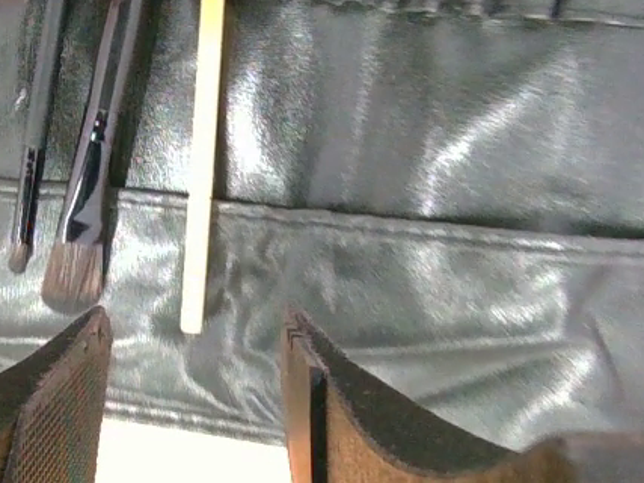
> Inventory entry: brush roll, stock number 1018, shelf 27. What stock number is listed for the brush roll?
1018
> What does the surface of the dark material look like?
It looks shiny and wrinkled, like leather or vinyl, with stitched seams running across it.
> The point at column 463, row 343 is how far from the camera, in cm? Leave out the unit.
20.5
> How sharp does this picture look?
Rather soft and grainy
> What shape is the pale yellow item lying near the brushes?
It is a long, narrow, straight stick with a blunt end.
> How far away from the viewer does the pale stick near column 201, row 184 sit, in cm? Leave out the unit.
19.3
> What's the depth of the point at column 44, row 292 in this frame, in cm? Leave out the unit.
20.0
